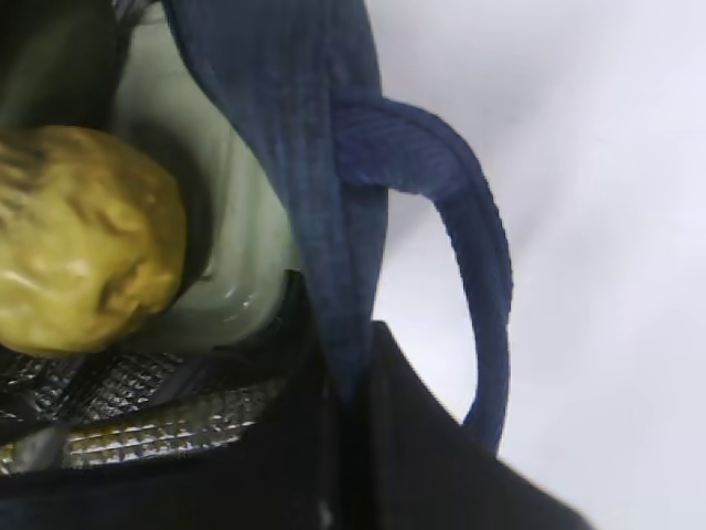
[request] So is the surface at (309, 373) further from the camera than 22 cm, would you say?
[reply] nope
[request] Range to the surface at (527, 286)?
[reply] about 28.8 cm
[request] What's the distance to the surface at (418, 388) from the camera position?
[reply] about 8.9 cm
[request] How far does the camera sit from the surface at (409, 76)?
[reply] about 29.2 cm
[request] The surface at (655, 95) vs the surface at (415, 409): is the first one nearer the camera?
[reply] nope
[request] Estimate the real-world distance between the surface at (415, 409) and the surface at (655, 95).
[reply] about 27.6 cm
